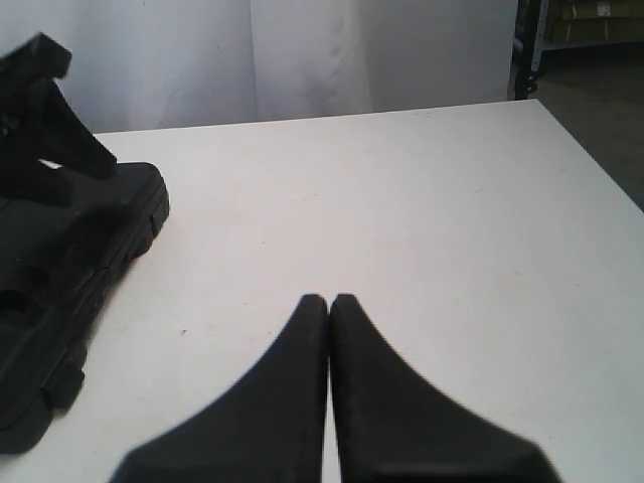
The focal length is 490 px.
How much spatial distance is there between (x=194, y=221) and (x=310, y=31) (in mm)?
374

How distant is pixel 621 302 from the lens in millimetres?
358

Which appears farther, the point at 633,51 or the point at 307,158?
the point at 633,51

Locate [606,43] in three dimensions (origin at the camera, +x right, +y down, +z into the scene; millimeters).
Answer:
(1459, -906, 2559)

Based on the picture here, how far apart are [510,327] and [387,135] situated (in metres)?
0.328

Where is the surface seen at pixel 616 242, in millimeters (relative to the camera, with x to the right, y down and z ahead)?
(243, 17, 412)

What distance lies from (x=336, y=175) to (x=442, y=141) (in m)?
0.142

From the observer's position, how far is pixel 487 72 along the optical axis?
0.799 metres

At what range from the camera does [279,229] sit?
1.537ft

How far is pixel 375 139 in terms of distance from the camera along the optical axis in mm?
609

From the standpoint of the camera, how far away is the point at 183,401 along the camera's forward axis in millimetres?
320

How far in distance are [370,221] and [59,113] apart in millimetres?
268

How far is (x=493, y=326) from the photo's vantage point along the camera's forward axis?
349 mm

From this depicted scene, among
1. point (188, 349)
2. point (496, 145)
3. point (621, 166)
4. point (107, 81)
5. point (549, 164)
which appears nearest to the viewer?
point (188, 349)

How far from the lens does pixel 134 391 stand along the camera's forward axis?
0.329m

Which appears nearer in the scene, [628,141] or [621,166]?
[621,166]

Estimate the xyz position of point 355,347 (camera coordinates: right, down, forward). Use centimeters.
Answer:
(0.6, 2.3, 8.9)

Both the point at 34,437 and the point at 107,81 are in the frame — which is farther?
the point at 107,81

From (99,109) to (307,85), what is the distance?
34.0 centimetres

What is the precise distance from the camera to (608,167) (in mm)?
1729

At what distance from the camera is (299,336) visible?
9.3 centimetres

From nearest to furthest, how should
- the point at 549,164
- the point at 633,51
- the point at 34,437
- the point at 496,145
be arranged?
the point at 34,437
the point at 549,164
the point at 496,145
the point at 633,51

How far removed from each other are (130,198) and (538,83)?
2406mm
